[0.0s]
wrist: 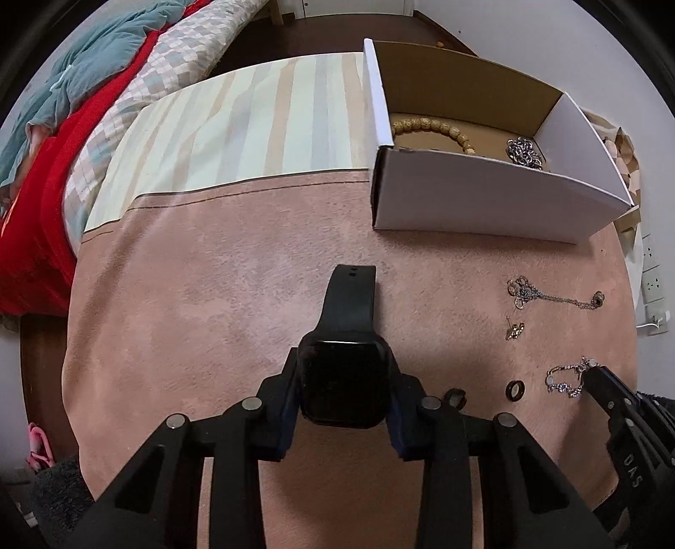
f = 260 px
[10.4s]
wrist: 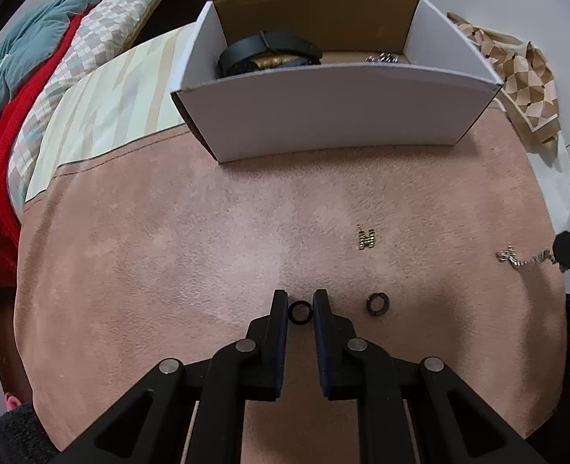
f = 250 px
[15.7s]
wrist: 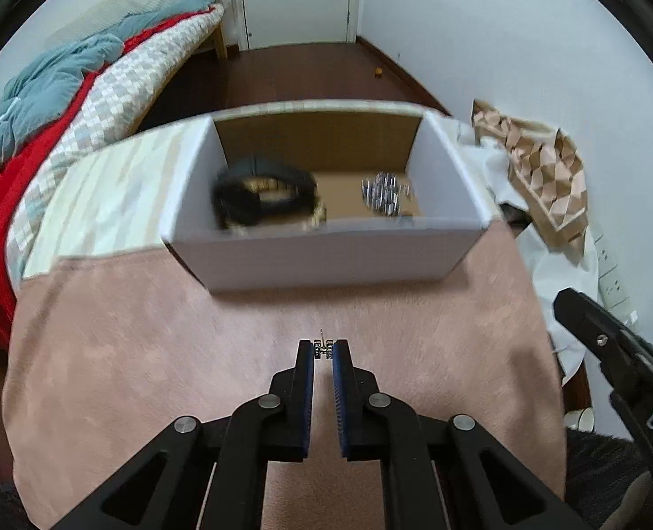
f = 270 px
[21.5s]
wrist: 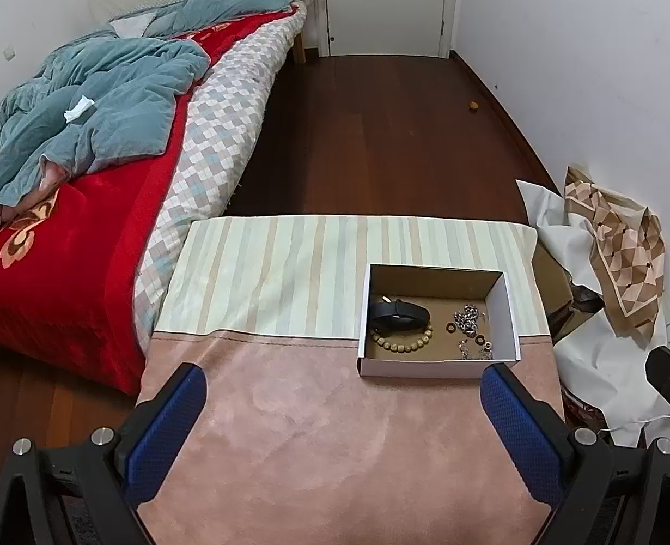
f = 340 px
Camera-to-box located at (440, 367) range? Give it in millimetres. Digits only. 346
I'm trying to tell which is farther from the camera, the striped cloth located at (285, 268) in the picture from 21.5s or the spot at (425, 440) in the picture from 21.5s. striped cloth located at (285, 268) in the picture from 21.5s
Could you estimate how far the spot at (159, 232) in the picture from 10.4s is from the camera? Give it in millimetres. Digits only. 155
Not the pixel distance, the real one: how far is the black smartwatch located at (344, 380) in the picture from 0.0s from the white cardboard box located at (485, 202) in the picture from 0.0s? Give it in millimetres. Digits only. 109
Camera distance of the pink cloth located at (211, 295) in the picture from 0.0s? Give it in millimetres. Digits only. 147
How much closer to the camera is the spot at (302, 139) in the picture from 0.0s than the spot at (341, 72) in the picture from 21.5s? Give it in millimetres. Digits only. 1655
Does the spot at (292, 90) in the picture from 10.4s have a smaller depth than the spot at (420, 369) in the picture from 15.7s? yes
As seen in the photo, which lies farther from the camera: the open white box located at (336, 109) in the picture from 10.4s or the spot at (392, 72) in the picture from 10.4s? open white box located at (336, 109) in the picture from 10.4s
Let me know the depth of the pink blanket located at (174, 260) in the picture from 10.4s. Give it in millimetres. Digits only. 149
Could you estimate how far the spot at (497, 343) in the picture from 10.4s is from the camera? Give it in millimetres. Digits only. 112
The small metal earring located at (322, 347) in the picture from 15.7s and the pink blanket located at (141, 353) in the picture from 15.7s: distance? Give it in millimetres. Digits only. 140
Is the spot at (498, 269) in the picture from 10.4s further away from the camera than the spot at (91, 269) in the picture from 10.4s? no
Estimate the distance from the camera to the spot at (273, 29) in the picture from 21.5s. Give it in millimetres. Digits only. 1143
